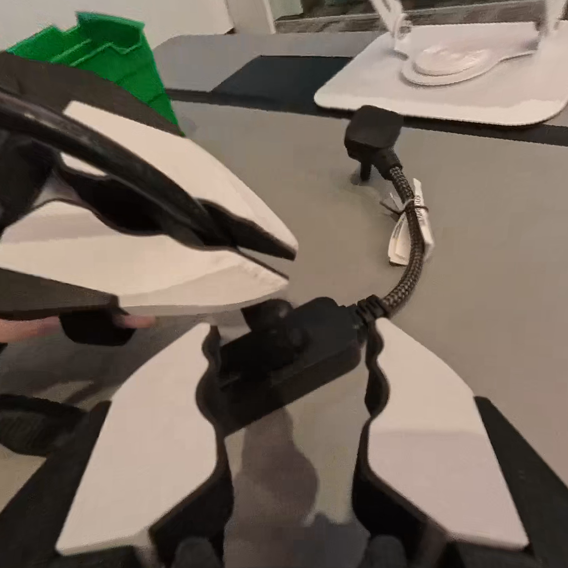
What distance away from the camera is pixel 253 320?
0.165 m

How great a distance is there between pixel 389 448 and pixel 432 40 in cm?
46.4

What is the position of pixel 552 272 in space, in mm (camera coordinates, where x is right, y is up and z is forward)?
(148, 4, 202)

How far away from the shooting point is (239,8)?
323.7 cm

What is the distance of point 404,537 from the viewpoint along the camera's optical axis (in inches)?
2.35

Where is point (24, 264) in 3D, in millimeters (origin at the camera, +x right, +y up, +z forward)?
(-81, 4, 121)

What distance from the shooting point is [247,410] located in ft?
0.594

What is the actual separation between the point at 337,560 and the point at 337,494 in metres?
0.026

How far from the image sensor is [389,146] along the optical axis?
0.844 ft

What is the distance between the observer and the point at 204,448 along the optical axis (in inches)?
2.90

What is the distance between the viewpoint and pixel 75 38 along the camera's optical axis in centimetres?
51.3

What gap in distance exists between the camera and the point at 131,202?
14.1cm

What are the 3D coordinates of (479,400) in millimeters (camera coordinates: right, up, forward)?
(49, -30, 86)

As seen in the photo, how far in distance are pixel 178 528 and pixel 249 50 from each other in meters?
0.640

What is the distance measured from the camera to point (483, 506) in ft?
0.194
